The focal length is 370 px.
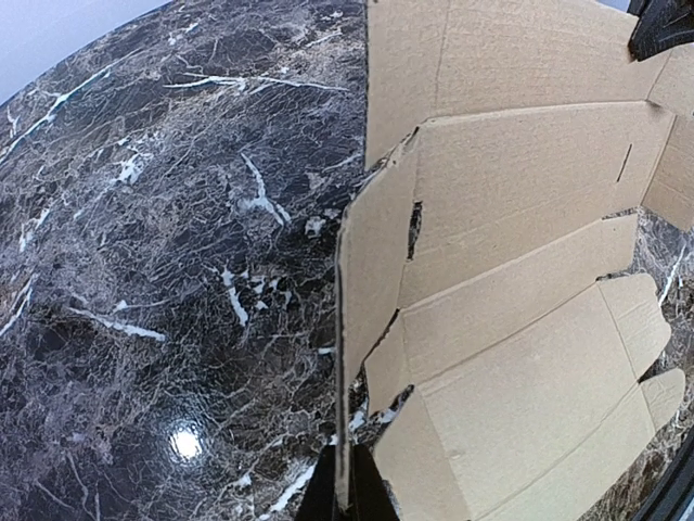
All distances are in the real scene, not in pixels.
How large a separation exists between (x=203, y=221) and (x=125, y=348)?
0.336ft

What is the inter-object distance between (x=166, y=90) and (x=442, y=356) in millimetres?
316

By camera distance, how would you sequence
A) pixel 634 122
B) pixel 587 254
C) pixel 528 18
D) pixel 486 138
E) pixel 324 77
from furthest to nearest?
pixel 324 77 > pixel 587 254 > pixel 634 122 > pixel 486 138 > pixel 528 18

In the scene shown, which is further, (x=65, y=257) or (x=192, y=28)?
(x=192, y=28)

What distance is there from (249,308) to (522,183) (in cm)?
16.9

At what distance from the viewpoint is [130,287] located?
228mm

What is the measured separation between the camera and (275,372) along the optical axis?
0.700ft

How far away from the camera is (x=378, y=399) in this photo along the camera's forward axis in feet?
0.647

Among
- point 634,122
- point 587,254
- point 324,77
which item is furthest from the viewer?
point 324,77

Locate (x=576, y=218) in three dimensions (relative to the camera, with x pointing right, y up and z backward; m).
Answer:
(0.151, 0.027, -0.202)

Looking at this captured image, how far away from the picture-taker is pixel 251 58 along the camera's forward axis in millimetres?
308

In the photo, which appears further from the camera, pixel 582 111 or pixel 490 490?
pixel 490 490

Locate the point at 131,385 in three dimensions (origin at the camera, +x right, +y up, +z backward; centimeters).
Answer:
(-13.2, -7.9, -20.5)

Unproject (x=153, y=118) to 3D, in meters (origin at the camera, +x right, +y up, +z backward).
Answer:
(-0.160, 0.124, -0.280)

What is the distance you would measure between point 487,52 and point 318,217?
169 millimetres

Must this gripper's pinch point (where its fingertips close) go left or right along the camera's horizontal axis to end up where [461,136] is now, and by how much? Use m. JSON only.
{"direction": "right", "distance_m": 0.040}

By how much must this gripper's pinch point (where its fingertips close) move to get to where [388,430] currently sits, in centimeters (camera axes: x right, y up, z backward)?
(2.6, -4.1, -10.2)

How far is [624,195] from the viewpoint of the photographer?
208 mm

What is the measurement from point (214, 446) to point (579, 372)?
0.244 metres

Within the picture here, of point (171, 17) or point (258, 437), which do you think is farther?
point (171, 17)

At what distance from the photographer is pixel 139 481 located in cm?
18.3

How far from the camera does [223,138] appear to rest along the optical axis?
0.272 m

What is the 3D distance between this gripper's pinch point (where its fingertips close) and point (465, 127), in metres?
0.109

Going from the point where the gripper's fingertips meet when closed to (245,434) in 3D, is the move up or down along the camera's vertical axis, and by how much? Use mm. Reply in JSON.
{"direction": "down", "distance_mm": 48}

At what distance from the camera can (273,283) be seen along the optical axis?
0.764 feet

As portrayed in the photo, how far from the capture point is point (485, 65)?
0.099 meters

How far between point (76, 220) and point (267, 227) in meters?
0.160
